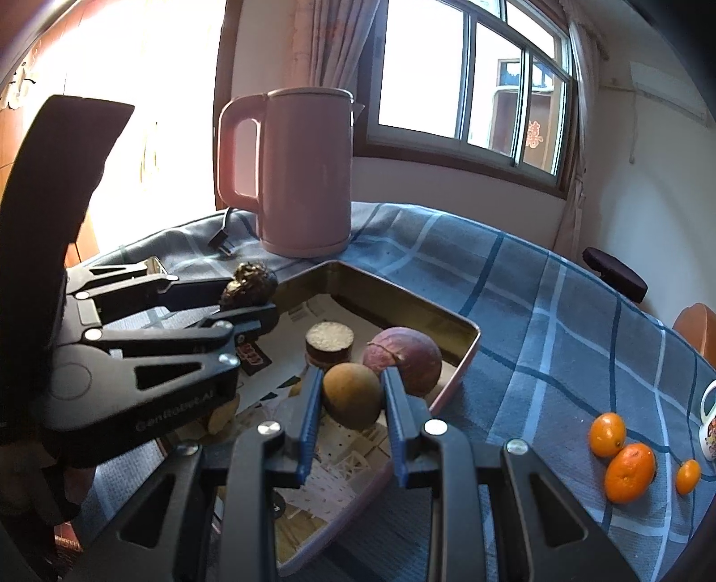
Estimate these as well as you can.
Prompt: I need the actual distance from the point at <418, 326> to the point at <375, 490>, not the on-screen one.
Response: 0.145 metres

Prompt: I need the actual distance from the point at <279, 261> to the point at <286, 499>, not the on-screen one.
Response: 0.283 metres

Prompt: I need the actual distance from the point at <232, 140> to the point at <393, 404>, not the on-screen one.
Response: 0.360 metres

